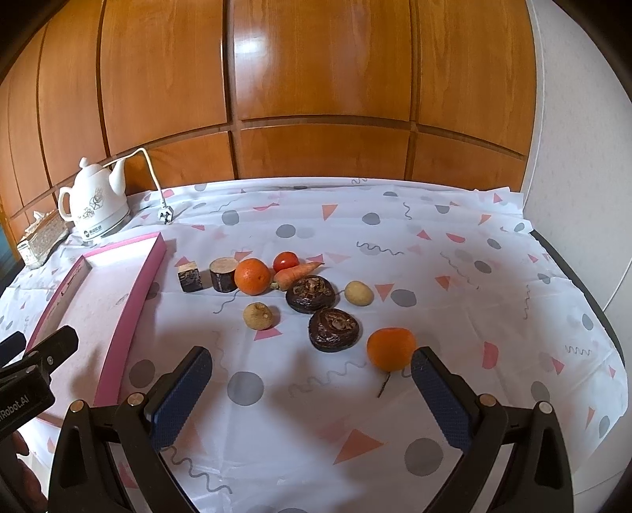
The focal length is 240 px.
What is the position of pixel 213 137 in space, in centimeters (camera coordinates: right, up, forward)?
(-20.8, 29.8, 43.1)

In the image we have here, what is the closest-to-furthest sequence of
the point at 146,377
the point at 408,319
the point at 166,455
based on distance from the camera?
the point at 166,455, the point at 146,377, the point at 408,319

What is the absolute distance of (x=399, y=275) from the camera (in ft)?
0.921

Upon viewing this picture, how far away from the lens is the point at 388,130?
422mm

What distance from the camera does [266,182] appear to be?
482 millimetres

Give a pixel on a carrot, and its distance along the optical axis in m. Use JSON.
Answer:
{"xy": [298, 273], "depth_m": 0.264}

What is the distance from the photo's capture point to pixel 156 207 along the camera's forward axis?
1.546ft

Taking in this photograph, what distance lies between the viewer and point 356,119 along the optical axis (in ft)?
1.366

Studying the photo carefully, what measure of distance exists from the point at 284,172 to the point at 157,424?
1.676ft

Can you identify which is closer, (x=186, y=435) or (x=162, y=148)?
(x=186, y=435)

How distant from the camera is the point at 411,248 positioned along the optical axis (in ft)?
1.075

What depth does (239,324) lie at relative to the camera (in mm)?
224

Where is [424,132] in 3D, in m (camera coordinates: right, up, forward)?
(0.248, 0.311, 0.417)

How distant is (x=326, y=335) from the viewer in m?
0.194

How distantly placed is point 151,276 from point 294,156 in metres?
0.365

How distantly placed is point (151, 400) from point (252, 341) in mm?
149

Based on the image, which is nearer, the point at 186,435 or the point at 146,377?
the point at 186,435

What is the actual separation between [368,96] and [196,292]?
0.464 m
